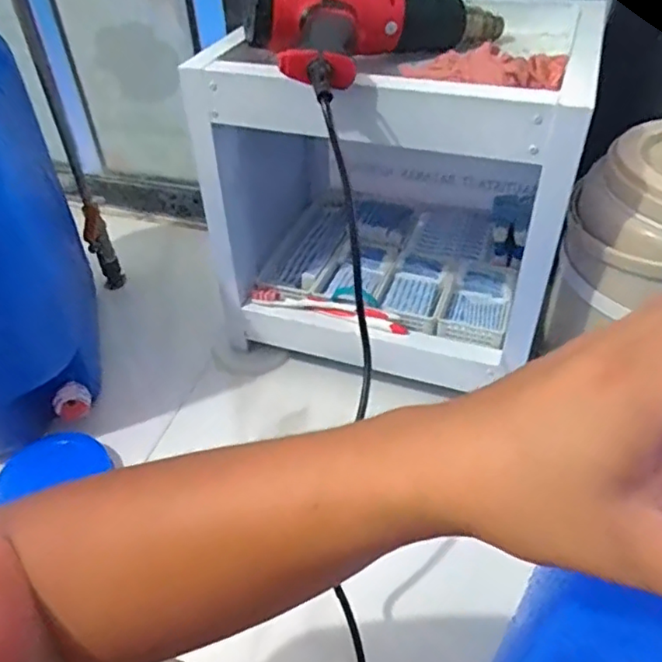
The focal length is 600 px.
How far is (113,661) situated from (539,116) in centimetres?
45.0

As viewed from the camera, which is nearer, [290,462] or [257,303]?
[290,462]

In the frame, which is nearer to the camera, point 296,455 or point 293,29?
point 296,455

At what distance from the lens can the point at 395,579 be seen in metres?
0.555

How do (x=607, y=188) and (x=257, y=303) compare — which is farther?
(x=257, y=303)

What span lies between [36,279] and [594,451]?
22.88 inches

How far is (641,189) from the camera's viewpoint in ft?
1.710

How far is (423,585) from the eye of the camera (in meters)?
0.556

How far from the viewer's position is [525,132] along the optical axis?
0.469m

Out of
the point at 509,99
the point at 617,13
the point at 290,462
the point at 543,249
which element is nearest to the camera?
the point at 290,462

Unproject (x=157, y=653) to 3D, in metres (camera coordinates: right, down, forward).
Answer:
(-0.085, 0.157, 0.293)

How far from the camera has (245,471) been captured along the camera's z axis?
10.82 inches

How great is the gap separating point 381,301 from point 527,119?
11.33 inches

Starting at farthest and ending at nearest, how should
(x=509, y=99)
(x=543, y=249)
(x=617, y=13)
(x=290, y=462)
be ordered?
(x=617, y=13), (x=543, y=249), (x=509, y=99), (x=290, y=462)

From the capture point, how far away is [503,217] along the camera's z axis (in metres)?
0.737

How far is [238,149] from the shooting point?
63.5 centimetres

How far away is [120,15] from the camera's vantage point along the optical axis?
82.7 centimetres

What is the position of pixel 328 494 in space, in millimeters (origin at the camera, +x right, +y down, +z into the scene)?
(-1, 67, 247)

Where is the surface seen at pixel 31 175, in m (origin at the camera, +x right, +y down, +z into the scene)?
(-0.309, -0.160, 0.607)

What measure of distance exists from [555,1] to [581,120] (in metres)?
0.304

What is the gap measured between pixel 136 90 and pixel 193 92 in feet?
1.432

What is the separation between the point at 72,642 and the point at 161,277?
1.879ft

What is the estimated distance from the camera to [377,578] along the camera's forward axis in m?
0.552
